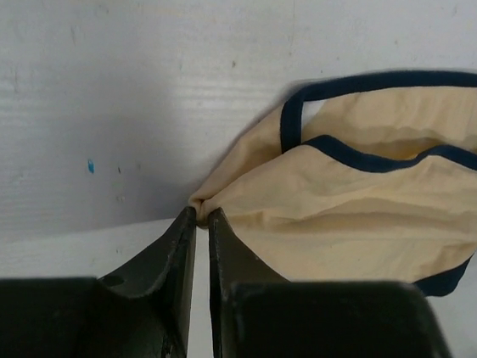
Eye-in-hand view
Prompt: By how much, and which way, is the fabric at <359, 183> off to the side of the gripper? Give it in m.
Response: Right: 0.078m

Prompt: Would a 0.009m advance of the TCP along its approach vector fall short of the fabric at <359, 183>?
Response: Yes

